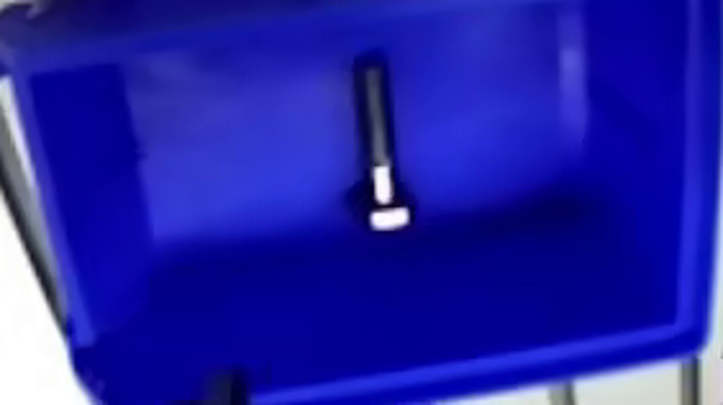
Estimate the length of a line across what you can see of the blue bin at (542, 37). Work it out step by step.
Actual span ≈ 16.9 cm
Edges: (50, 231), (721, 123)
Apparent span = √((721 - 50)² + (231 - 123)²) = 680 px
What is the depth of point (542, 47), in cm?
27.7
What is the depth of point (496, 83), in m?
0.281
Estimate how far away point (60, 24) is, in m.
0.216
